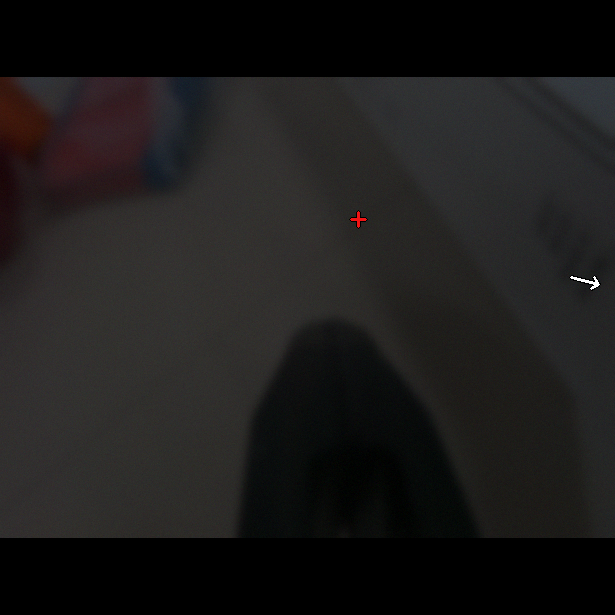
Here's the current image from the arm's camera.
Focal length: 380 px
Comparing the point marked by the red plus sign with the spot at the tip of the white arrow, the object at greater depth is the point marked by the red plus sign.
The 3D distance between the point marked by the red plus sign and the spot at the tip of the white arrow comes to 5.0 in.
